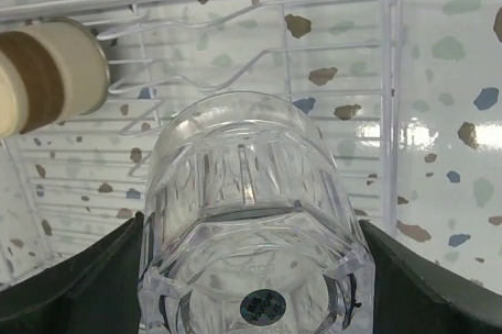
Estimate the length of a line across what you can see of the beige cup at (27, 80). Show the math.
Actual size ≈ 6.4 cm
Edges: (16, 31), (38, 127)
Size in pixels = √((38 - 16)² + (127 - 31)²) = 98 px
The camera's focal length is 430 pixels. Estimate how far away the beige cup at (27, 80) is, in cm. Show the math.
Depth = focal length × actual size / size in pixels = 430 × 6.4 / 98 = 28.1 cm
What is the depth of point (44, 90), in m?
0.28
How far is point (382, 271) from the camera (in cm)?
11.7
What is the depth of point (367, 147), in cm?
31.4
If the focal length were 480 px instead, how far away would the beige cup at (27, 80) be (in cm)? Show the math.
Depth = focal length × actual size / size in pixels = 480 × 6.4 / 98 = 31.3 cm
